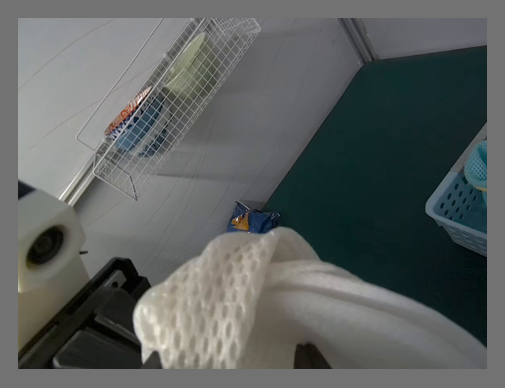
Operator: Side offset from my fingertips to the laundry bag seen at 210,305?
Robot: 0.7 cm to the left
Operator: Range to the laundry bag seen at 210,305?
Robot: 8.1 cm
